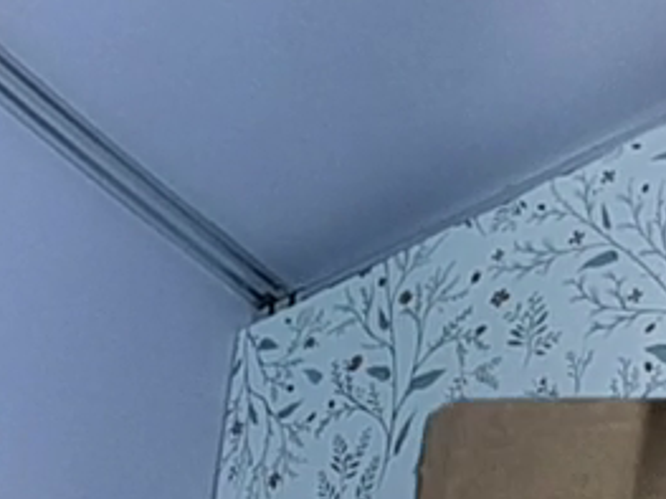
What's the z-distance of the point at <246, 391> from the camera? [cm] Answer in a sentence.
The camera is 85.0 cm from the point at <246, 391>.
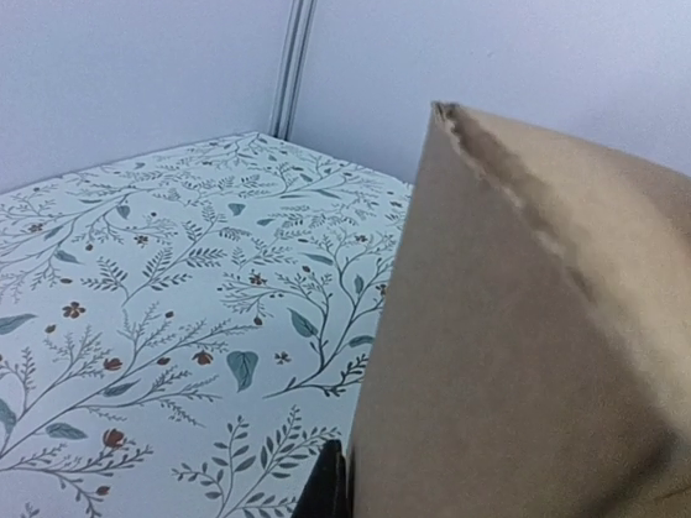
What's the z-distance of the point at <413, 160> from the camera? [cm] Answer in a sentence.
The camera is 67.6 cm from the point at <413, 160>.
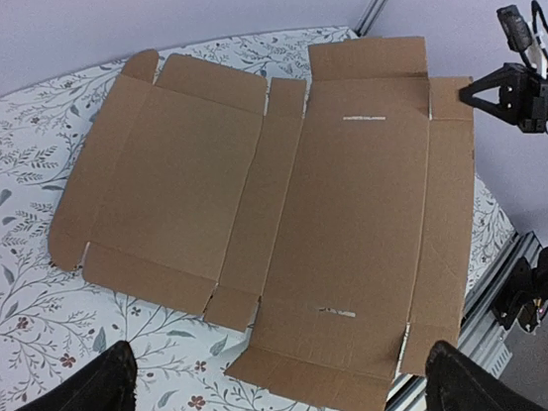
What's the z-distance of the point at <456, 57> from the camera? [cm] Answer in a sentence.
The camera is 70.0 cm from the point at <456, 57>.
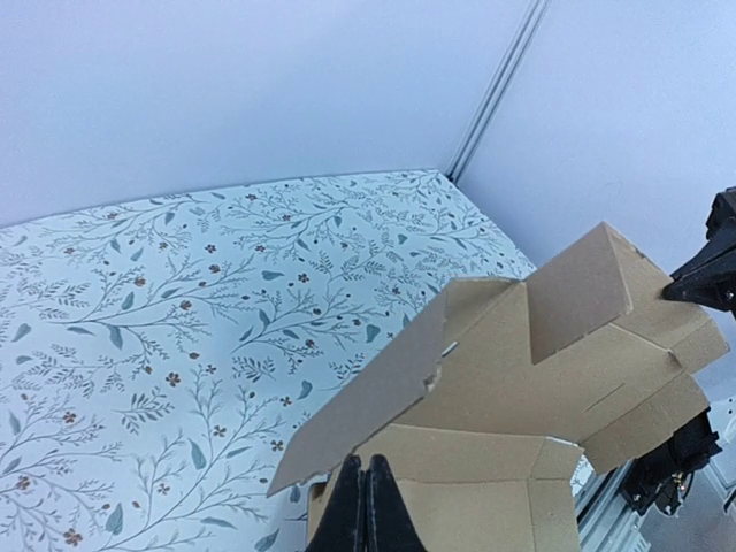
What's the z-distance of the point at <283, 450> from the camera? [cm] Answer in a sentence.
The camera is 37.9 cm from the point at <283, 450>.
